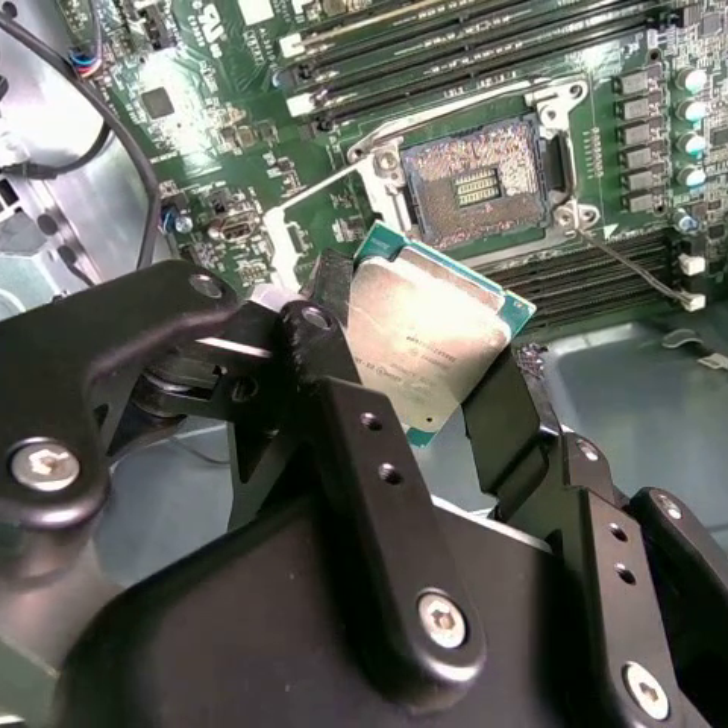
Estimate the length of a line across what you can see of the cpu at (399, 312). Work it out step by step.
Real size ≈ 4.1 cm
Edges: (352, 273), (480, 379)
Size in the image = √((480 - 352)² + (379 - 273)²) = 166 px
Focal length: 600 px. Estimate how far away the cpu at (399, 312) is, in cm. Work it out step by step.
Distance from the camera = focal length · real size / size in the image = 600 · 4.1 / 166 = 14.8 cm
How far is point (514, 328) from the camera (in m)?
0.149
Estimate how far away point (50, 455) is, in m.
0.065
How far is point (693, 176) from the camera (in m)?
0.259
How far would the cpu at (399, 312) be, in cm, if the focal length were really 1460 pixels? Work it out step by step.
Distance from the camera = focal length · real size / size in the image = 1460 · 4.1 / 166 = 36.1 cm
